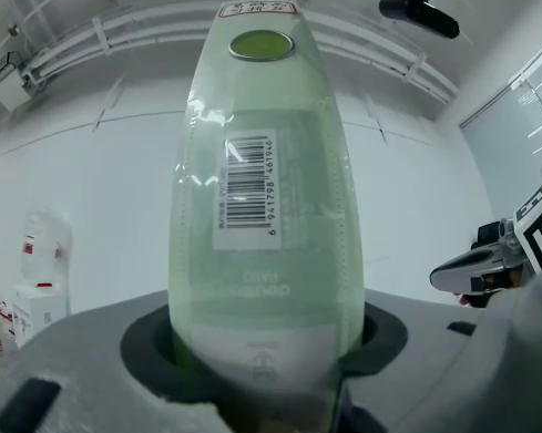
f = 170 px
What's the spatial distance between pixel (343,105) and pixel (131,183) in mm?
1762 millimeters.
What's the spatial distance between pixel (389,167) and pixel (136,131) in mm?
1941 millimeters.
What's the spatial distance between pixel (356,103) and pixel (185,86) in mm?
1582 millimeters.
With pixel (185,86) as zero, what's the depth of pixel (356,103) in mm?
235 millimeters.
If you measured from the camera, would pixel (343,105) or pixel (109,222) be closer?
Pixel (109,222).
Pixel (131,183) closer than 2000 millimeters to the lens?
Yes.
Can you tell how far pixel (136,131) is from the camera in mm?
892 millimeters.
Can you tell how far pixel (389,167) is from the camera in mm?
1154 millimeters.
